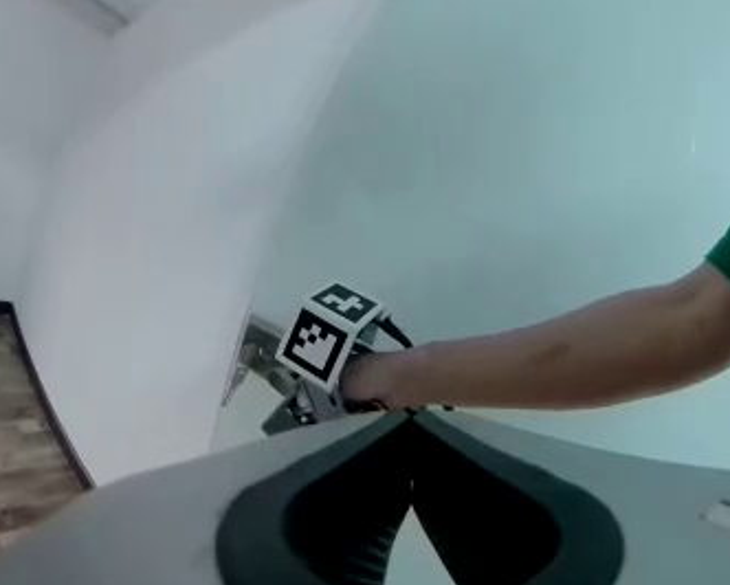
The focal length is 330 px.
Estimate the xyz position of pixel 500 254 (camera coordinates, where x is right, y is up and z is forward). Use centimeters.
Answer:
(20.1, 5.5, 46.6)

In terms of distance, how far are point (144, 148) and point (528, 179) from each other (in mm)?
1209

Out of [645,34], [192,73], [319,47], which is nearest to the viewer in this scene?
[645,34]

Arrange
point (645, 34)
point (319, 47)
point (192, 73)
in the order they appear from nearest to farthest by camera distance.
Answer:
point (645, 34) → point (319, 47) → point (192, 73)

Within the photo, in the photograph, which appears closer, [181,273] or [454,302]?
[454,302]

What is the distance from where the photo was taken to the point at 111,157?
113.9 cm

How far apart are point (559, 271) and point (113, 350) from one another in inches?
47.61

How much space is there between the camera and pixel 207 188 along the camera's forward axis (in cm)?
79.3

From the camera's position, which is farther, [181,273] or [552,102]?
[181,273]

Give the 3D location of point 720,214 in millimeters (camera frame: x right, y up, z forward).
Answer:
(511, 99, 312)

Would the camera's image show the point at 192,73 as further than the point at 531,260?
Yes

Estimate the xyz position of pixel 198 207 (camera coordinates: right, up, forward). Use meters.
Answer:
(-0.427, 0.205, 0.801)

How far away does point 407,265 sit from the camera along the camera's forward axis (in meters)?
0.532

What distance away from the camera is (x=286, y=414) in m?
0.365

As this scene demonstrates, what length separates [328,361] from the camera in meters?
0.318

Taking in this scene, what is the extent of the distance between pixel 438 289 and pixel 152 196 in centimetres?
91.3

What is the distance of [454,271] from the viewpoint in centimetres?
49.8

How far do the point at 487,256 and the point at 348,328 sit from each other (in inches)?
10.76

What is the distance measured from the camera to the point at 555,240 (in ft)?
1.399

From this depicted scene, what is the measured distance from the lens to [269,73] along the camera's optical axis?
0.749m

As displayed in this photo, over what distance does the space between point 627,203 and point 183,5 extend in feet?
6.033

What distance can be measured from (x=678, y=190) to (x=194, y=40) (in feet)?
4.905

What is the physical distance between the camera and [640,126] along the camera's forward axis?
0.369 metres
